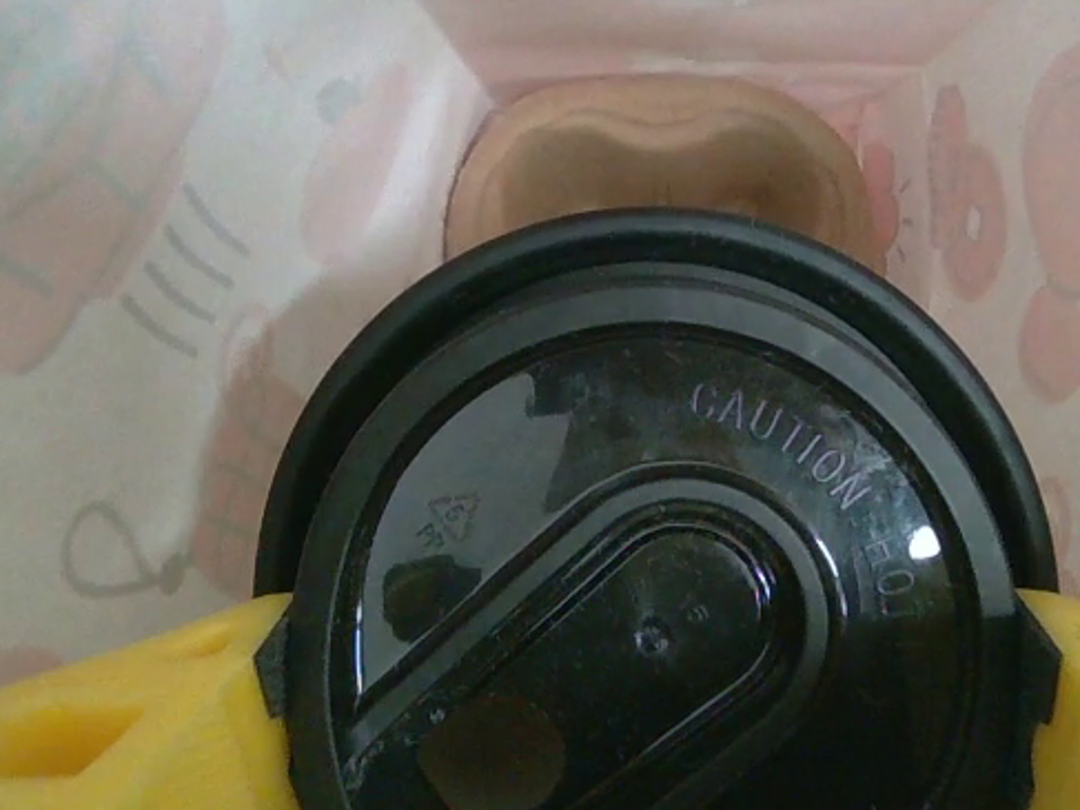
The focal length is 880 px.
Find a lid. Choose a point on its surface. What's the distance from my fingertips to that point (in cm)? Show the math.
Where the fingertips would meet: pixel (656, 643), depth ≈ 9.4 cm
Lid: pixel (653, 573), depth ≈ 8.5 cm
Ahead = object depth - fingertip depth = 8.5 - 9.4 = -0.9 cm
Right of the fingertips ≈ 0.0 cm
Down from the fingertips ≈ -1.0 cm
Straight-line distance = √(ahead² + right² + down²) = √((-0.9)² + 0.0² + (-1.0)²) = 1.3 cm
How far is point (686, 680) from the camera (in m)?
0.09
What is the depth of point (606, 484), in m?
0.09
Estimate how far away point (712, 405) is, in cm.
8.6
